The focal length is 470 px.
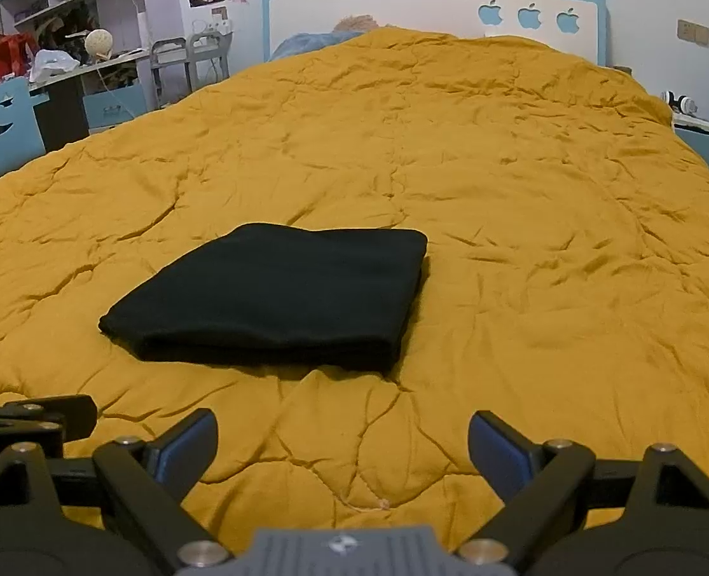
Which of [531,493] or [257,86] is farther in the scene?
[257,86]

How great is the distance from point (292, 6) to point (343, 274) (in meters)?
1.96

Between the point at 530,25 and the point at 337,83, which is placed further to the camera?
the point at 530,25

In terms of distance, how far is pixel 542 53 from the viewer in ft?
4.59

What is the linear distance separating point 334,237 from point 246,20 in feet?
6.58

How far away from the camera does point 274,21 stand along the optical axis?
6.305 ft

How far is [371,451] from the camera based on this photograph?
24.8cm

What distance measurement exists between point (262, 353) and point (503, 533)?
0.930 feet

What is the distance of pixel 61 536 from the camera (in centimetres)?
5.2

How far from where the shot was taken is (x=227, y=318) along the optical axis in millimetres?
337

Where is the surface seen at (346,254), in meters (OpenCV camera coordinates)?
(-0.007, -0.031, 0.442)

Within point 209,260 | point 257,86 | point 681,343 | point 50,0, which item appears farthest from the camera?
point 50,0

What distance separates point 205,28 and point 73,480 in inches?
96.50

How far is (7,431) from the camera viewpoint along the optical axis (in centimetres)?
10.6

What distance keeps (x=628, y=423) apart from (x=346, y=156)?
66.3cm

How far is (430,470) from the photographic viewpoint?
23.4cm

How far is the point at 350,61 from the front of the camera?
4.758 feet

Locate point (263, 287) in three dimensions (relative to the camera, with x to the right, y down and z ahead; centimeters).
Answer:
(-7.4, 0.0, 38.6)

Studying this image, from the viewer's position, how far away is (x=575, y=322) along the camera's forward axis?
0.36m

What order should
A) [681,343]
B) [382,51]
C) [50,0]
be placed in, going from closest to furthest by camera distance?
[681,343]
[382,51]
[50,0]

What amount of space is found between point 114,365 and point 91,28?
266.7cm

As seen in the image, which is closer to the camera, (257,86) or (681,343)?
(681,343)

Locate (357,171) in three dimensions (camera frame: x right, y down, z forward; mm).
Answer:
(5, -179, 721)
